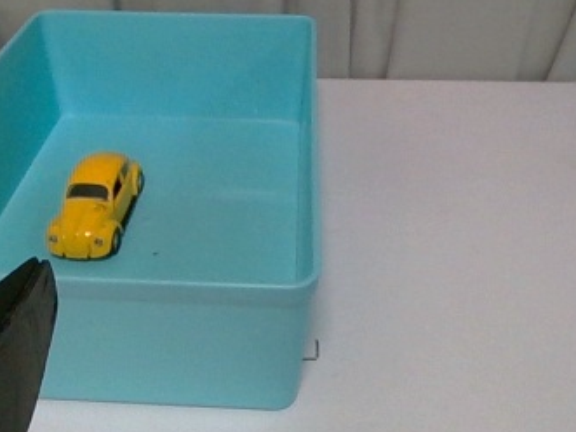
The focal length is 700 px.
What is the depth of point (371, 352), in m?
0.405
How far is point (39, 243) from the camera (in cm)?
47.4
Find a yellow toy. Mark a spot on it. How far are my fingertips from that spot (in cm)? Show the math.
Where the fingertips would meet: pixel (321, 264), depth ~ 10.2 cm
Yellow toy: pixel (108, 182), depth ~ 46.6 cm
Ahead = object depth - fingertip depth = 46.6 - 10.2 = 36.4 cm
Right of the fingertips ~ -11.1 cm
Down from the fingertips ~ 2.1 cm
Straight-line distance = sqrt(ahead**2 + right**2 + down**2) = sqrt(36.4**2 + (-11.1)**2 + 2.1**2) = 38.1 cm
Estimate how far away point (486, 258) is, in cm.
47.3
